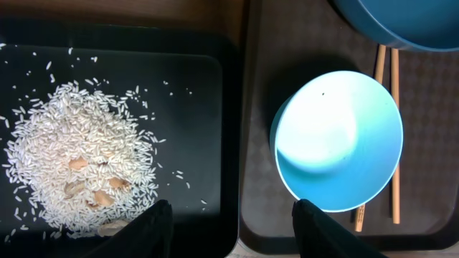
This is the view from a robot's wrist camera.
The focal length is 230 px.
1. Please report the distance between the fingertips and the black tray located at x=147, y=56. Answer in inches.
6.3
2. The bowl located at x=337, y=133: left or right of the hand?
right
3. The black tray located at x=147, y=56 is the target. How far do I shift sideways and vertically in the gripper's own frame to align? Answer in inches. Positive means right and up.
(-2.8, 1.6)
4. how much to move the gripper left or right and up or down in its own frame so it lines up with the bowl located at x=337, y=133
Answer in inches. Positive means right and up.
(4.4, -1.5)
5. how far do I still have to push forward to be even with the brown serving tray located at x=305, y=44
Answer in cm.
17.1
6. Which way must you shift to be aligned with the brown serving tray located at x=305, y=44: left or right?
right
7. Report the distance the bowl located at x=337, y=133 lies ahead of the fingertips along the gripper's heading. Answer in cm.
14.6
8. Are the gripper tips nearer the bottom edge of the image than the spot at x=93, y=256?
no
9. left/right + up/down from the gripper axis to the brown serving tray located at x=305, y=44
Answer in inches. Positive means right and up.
(2.9, 1.9)
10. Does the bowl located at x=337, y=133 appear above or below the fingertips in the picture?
above
